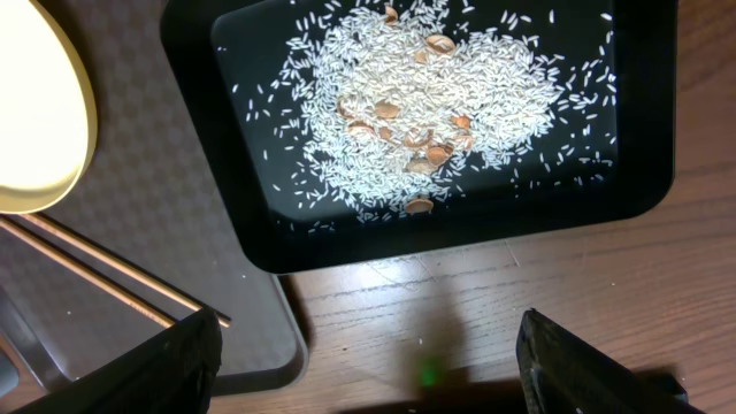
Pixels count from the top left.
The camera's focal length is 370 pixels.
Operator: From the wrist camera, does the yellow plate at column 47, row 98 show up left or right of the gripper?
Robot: left
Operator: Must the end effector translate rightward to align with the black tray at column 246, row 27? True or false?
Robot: false
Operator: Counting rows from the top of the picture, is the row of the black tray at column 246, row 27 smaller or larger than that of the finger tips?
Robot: smaller
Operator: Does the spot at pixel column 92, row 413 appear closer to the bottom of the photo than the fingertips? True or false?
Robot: true
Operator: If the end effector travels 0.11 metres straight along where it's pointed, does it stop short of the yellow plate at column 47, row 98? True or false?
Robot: true
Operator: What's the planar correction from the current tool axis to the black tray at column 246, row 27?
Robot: left by 8.0 centimetres, up by 7.7 centimetres
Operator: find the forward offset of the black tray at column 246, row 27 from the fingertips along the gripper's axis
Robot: approx. 20.1 centimetres
